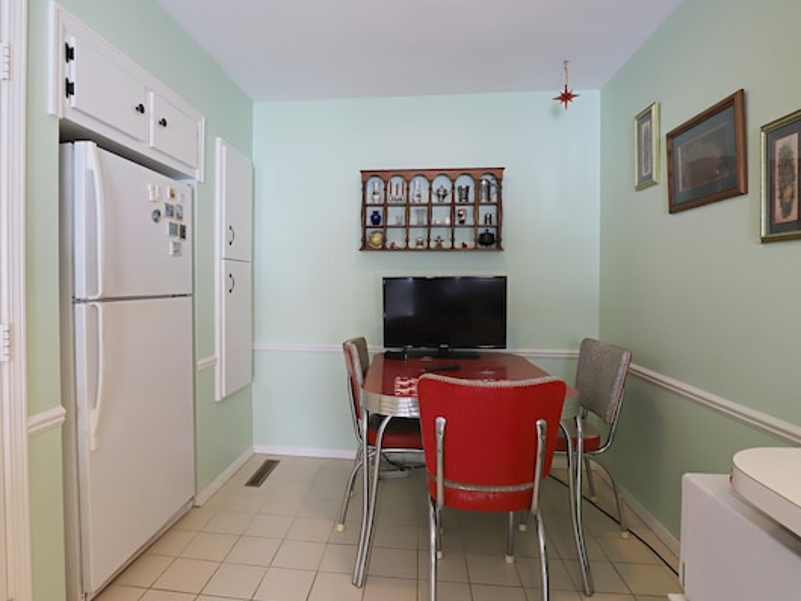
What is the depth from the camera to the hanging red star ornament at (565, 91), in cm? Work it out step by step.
Opposite edges: (568, 61), (557, 103)
Actual span across the line of sight ≈ 28.6 cm
Apparent span = √((568 - 557)² + (103 - 61)²) = 43 px
Focal length ≈ 410 px
Distance = focal length · actual span / apparent span = 410 · 28.6 / 43 = 272.7 cm
